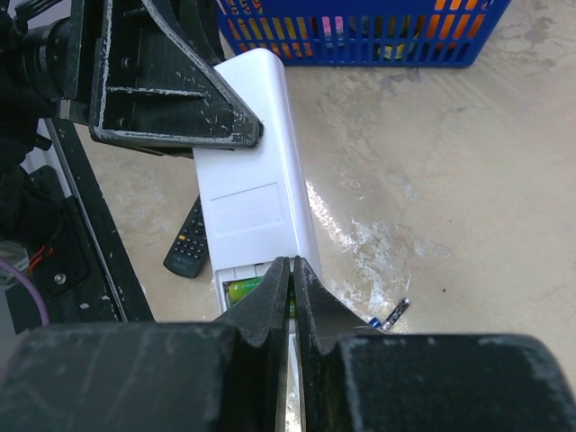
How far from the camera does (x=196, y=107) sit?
6.41 inches

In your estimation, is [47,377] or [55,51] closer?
[47,377]

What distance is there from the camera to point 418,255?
0.40 meters

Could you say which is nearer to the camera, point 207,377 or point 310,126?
point 207,377

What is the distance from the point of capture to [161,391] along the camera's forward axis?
1.19 inches

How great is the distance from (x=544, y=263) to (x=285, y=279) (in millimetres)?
374

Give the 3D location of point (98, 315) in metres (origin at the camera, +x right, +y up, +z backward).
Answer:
(-0.245, -0.117, -0.437)

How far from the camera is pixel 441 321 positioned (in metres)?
0.37

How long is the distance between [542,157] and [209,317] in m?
0.43

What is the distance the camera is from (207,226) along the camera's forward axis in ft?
0.56

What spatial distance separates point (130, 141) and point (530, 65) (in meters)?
0.50

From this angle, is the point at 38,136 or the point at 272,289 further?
the point at 38,136

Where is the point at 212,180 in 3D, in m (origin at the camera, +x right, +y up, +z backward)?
(-0.039, 0.020, -0.169)

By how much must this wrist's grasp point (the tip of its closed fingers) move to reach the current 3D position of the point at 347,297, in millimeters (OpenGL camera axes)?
(61, -67, -248)

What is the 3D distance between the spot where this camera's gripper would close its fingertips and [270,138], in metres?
0.06

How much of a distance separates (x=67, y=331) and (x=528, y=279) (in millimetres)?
436

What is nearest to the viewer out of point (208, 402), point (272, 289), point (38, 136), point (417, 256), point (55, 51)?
point (208, 402)

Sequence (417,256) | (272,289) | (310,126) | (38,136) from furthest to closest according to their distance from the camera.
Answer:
1. (310,126)
2. (417,256)
3. (38,136)
4. (272,289)

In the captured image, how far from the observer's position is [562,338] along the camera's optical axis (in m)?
0.35

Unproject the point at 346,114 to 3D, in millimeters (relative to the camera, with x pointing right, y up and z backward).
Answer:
(69, 143, -474)

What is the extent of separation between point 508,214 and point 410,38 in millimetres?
238

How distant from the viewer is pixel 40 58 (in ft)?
0.66

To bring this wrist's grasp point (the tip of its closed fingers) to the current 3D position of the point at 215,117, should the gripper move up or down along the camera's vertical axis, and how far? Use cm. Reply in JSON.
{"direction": "up", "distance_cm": 6.5}

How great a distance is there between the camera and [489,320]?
0.36 meters

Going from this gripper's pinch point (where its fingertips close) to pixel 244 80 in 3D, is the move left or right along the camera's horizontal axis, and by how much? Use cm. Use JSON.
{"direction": "left", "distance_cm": 2.2}

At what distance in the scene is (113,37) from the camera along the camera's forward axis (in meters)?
0.17

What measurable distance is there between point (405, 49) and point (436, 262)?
26.9cm
